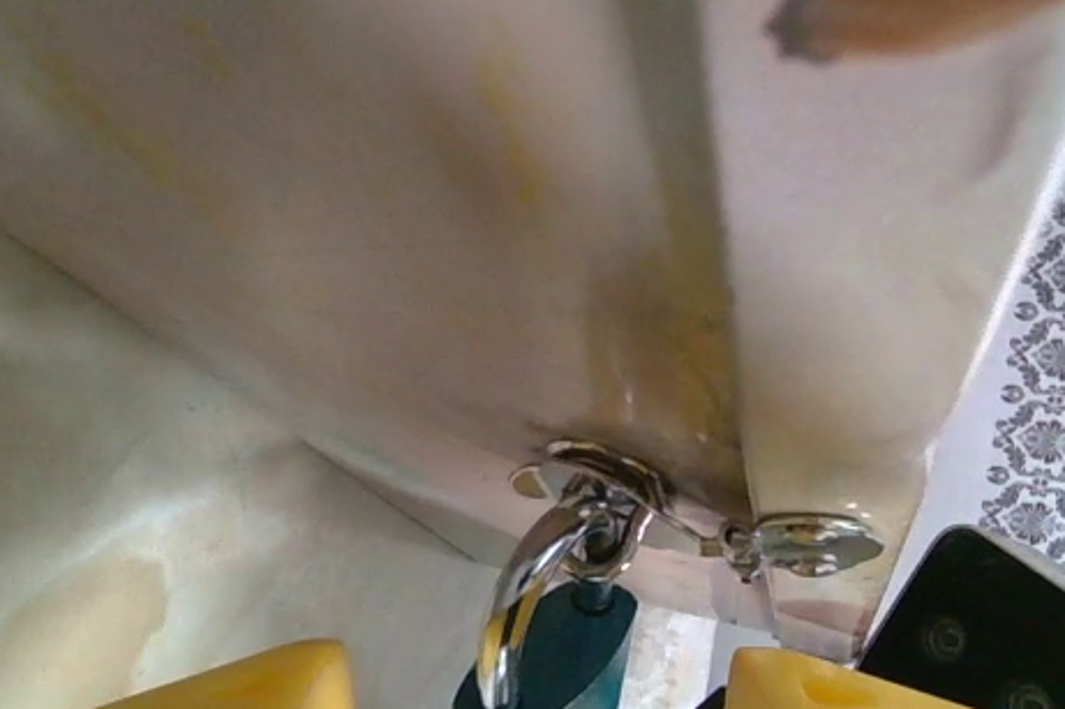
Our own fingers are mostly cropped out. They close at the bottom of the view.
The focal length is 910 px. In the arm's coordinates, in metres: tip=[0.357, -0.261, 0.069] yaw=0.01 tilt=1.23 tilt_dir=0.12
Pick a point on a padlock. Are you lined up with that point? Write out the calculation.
Padlock: pixel (539, 696)
Where the gripper would land if lowered straight down: (495, 679)
Offset right in the picture ≈ 0.002 m
Offset up in the picture ≈ -0.002 m
Picture right, in the arm's axes = (cos(yaw), sin(yaw)) = (cos(0.01), sin(0.01)) = (1.000, 0.010)
Picture up, in the arm's axes = (-sin(yaw), cos(yaw)) = (-0.010, 1.000)
Move = offset right * picture right + offset up * picture up = 0.002 * (1.000, 0.010) + (-0.002) * (-0.010, 1.000) = (0.002, -0.002) m
Goal = tip + move = (0.357, -0.261) + (0.002, -0.002) = (0.359, -0.263) m
Length of the move = sqrt(0.002^2 + (-0.002)^2) = 0.003 m
Lined up (within 0.02 m)? 0.003 < 0.02, so yes
